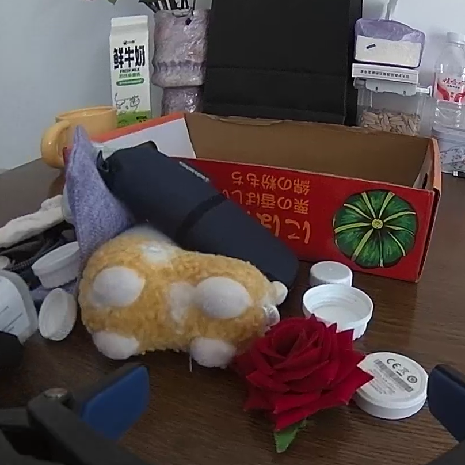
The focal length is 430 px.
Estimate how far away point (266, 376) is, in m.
0.181
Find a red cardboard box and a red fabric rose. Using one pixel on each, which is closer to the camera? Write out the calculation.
Red cardboard box: pixel (347, 195), depth ≈ 28.8 cm
Red fabric rose: pixel (302, 369), depth ≈ 17.7 cm
Comparison: 17.7 < 28.8
Answer: red fabric rose
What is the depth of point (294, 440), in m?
0.177
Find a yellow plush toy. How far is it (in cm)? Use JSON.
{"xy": [149, 293], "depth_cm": 19.4}
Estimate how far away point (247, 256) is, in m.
0.250
